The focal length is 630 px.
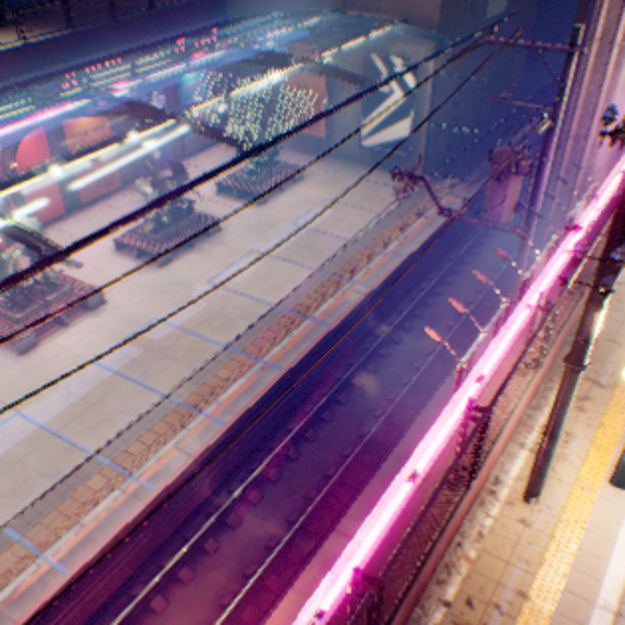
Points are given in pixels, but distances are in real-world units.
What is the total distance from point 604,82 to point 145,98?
63.1ft

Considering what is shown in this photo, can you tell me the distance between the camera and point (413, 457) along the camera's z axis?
8.89m

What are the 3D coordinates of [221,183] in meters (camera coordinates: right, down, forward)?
(-4.52, -6.10, 31.73)

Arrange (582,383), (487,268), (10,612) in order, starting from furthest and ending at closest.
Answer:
(487,268) → (10,612) → (582,383)

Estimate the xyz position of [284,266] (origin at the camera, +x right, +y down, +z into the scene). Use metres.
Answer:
(-1.18, -1.71, 26.14)

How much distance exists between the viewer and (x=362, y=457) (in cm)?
1882

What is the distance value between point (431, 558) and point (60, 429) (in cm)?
1417

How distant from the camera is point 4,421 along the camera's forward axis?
1840cm

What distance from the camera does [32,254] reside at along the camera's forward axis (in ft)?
73.9

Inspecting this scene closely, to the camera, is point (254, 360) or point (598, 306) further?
point (254, 360)

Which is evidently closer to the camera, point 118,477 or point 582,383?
point 582,383

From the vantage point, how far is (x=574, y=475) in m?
8.95

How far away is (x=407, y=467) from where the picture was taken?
8.73 m

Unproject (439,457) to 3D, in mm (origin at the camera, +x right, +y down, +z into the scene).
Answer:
(1575, 1843, 7851)

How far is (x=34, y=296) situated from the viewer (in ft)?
73.3

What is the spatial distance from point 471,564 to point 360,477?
35.4 ft

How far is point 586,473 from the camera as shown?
897cm

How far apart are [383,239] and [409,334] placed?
5515 millimetres

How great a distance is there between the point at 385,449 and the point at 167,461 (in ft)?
21.8

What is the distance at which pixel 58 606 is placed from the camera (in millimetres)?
13947

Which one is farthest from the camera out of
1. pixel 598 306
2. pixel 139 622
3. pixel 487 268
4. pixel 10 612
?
pixel 487 268

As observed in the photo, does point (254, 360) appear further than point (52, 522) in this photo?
Yes

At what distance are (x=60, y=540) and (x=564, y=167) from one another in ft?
58.3
